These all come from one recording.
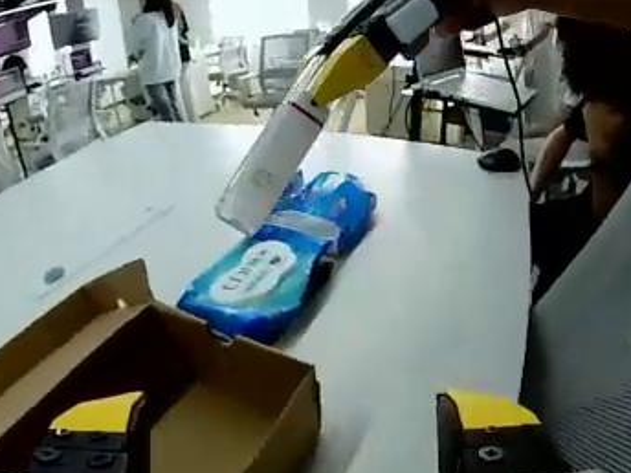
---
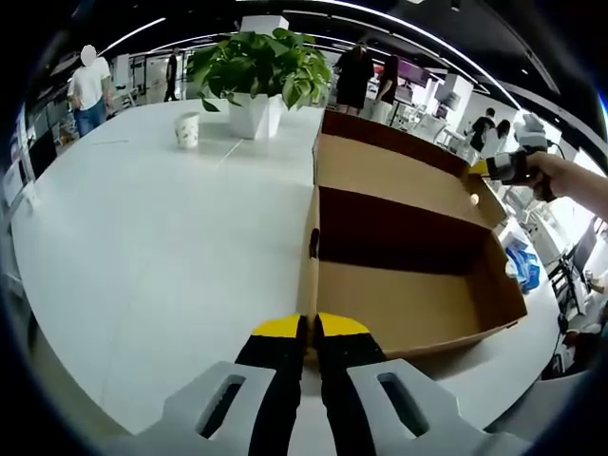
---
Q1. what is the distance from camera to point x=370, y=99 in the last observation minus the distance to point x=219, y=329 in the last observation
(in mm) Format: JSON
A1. {"answer_mm": 2257}

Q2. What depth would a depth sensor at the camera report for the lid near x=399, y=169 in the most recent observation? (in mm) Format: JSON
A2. {"answer_mm": 272}

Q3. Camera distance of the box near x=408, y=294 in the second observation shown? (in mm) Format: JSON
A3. {"answer_mm": 220}

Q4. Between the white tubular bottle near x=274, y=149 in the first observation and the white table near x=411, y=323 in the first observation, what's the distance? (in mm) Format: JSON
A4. {"answer_mm": 252}

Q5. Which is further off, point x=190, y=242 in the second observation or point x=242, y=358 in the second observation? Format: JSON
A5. {"answer": "point x=190, y=242 in the second observation"}

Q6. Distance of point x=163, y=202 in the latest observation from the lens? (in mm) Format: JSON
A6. {"answer_mm": 265}

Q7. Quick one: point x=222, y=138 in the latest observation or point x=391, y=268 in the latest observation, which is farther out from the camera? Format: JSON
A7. {"answer": "point x=222, y=138 in the latest observation"}

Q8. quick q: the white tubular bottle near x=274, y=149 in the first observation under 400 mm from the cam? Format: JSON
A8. {"answer": true}

